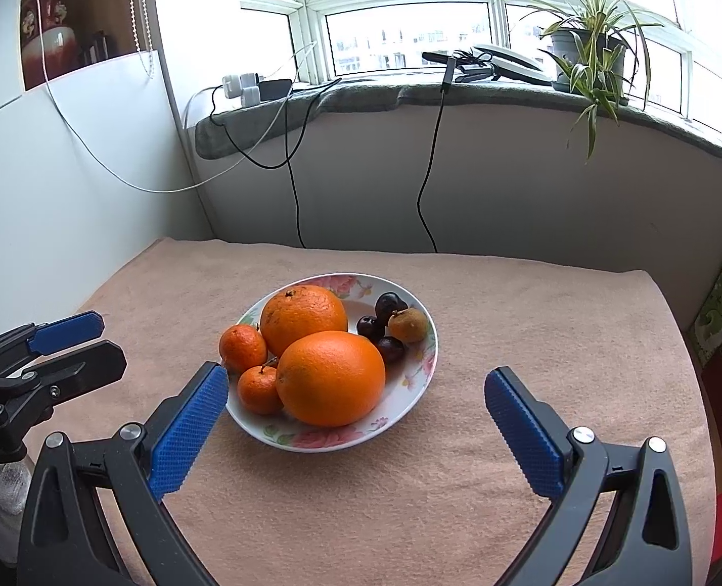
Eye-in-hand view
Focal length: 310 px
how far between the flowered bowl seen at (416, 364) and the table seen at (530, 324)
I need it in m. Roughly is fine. Around 0.13 meters.
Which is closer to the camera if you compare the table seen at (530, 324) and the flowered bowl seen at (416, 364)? The flowered bowl is closer.
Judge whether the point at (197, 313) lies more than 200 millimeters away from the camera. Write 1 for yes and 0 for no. 1
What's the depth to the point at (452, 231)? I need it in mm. Roughly 477 millimeters from the viewpoint.
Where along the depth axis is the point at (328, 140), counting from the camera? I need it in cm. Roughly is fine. Depth: 44 centimeters.
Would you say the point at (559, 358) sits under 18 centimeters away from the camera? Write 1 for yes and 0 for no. 0
